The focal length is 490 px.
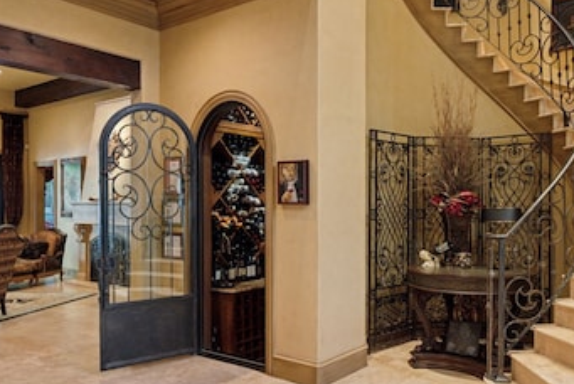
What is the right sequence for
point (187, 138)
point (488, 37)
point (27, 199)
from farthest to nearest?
point (27, 199)
point (488, 37)
point (187, 138)

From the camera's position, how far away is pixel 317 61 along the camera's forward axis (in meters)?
3.83

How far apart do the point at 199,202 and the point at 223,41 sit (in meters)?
1.49

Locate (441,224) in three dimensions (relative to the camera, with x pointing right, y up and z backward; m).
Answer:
(1.60, -0.34, -4.91)

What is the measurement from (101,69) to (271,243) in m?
2.38

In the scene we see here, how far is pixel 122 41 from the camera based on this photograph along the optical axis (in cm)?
493

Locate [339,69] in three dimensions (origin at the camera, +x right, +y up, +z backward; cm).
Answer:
(44, 98, -401)

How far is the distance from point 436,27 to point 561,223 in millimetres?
2442

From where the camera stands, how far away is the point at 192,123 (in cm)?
475

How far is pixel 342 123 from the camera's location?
403cm

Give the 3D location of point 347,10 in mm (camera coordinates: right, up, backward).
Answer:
(518, 1493, -4128)

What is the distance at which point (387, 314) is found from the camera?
4.82 m

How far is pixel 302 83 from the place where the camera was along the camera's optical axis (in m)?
3.91

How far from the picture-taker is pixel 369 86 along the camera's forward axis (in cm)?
469

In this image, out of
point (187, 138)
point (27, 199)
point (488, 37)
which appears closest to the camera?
point (187, 138)

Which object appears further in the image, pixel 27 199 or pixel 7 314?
pixel 27 199

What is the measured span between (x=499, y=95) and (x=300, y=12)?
2443 millimetres

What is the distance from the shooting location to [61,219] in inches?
388

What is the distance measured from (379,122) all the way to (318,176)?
1.30 meters

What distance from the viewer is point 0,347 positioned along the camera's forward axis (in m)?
5.11

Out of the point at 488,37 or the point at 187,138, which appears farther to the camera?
the point at 488,37

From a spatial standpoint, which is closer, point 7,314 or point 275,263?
point 275,263

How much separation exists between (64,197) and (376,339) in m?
7.36
